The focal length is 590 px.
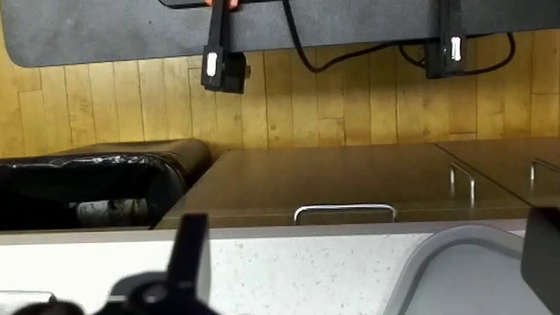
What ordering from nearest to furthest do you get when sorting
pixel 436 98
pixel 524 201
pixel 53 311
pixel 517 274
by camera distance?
pixel 53 311 → pixel 517 274 → pixel 524 201 → pixel 436 98

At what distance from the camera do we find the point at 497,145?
1.284 meters

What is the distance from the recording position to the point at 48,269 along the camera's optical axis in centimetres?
50.6

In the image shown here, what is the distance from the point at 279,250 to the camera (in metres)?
0.499

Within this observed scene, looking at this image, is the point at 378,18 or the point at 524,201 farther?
the point at 524,201

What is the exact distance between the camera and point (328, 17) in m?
0.511

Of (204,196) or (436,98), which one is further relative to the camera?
(436,98)

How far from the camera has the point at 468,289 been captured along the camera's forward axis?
49.7cm

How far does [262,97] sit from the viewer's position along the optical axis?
55.72 inches

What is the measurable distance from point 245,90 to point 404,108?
0.380m

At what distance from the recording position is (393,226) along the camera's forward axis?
517 millimetres

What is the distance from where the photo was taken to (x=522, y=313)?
49.6 cm

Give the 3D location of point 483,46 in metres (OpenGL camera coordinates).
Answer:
(0.465, 0.255, -1.381)

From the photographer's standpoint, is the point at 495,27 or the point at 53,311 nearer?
the point at 53,311

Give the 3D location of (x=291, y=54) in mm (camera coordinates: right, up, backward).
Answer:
(26, 242, -1401)

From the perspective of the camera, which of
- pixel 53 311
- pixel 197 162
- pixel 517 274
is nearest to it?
pixel 53 311

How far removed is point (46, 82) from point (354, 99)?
2.485 ft

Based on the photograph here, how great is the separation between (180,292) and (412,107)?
1.335m

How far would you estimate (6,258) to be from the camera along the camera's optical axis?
0.506 metres

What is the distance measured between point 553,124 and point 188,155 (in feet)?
2.783

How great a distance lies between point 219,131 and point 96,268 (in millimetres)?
938

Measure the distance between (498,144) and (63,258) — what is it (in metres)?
1.025

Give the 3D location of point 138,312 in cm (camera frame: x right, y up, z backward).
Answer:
(-2.7, -2.9, -10.9)
